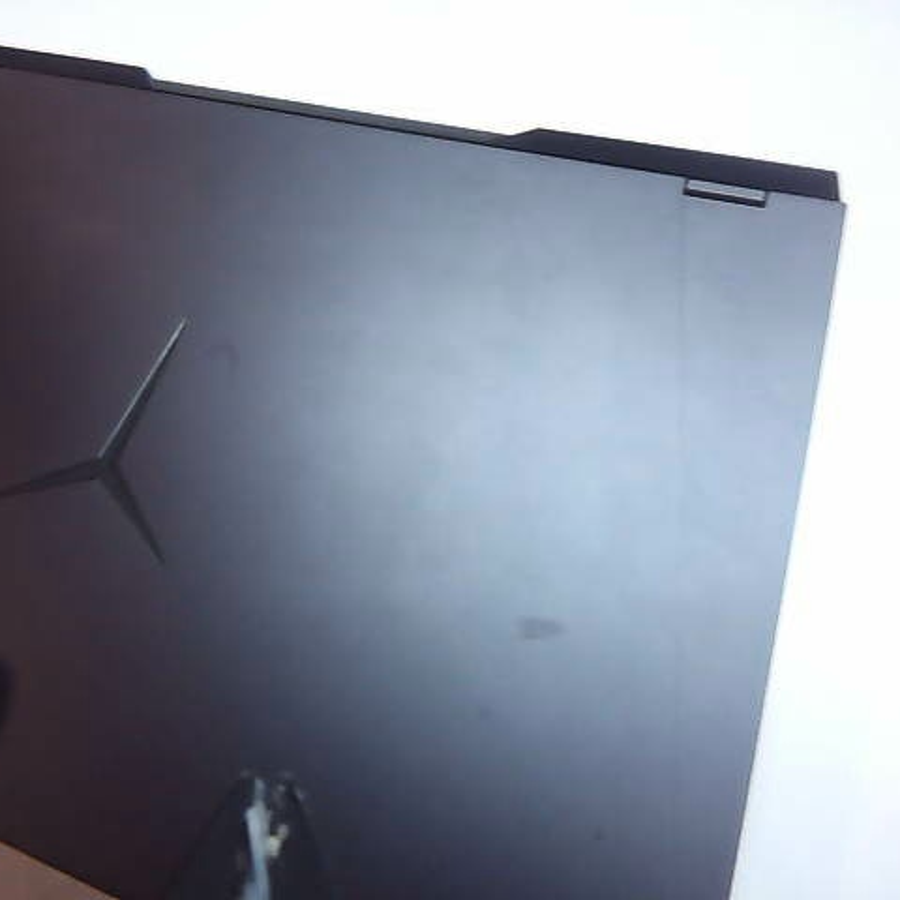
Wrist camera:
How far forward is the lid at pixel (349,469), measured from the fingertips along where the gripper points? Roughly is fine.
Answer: 5 inches.
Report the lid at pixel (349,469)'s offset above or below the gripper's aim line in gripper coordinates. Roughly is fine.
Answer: Down by 2 inches.
